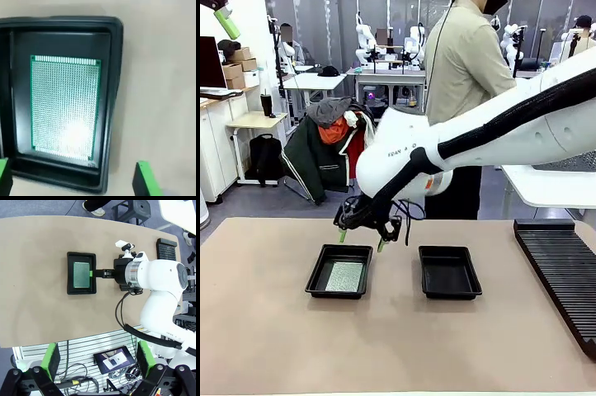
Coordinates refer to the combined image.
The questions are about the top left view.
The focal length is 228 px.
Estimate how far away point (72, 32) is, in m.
0.23
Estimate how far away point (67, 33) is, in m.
0.23
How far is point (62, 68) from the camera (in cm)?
24.3
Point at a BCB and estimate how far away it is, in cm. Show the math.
Pixel: (65, 105)
Edges: (30, 109), (97, 112)
Span in pixels = √((97 − 30)² + (112 − 109)²) = 67 px
Physical span ≈ 8.0 cm
Distance = focal length × physical span ÷ span in pixels = 228 × 8.0 ÷ 67 = 27.2 cm
